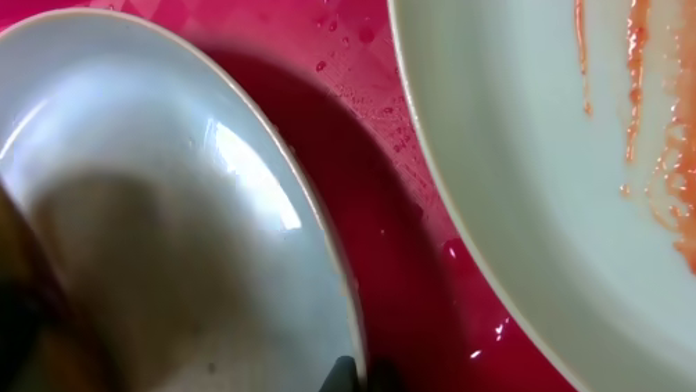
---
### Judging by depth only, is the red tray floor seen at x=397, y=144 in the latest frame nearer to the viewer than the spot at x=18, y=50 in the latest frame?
yes

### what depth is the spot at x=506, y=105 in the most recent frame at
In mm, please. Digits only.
78

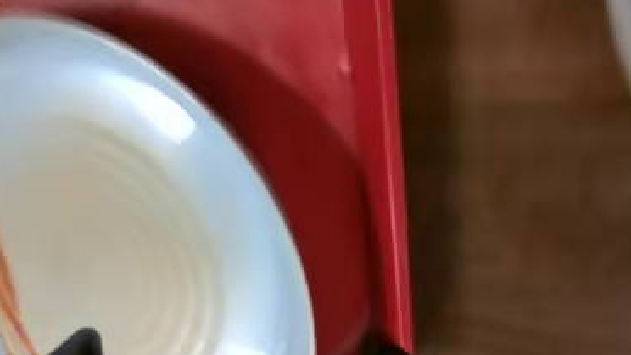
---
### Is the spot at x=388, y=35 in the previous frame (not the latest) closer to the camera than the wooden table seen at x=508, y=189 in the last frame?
yes

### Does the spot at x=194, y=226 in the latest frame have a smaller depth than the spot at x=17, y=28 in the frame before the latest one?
no

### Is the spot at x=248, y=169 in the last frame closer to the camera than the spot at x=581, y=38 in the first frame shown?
no

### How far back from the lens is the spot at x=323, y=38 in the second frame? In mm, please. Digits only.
150

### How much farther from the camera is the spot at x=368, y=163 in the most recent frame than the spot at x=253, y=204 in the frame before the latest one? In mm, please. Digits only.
49

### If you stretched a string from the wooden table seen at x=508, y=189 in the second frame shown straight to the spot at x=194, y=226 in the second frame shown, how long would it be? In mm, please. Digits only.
94

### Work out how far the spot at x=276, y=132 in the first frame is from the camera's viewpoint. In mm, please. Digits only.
106

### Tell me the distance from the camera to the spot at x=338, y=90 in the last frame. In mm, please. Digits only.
154

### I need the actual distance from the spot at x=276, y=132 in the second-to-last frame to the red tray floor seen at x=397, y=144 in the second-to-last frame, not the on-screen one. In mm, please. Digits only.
28

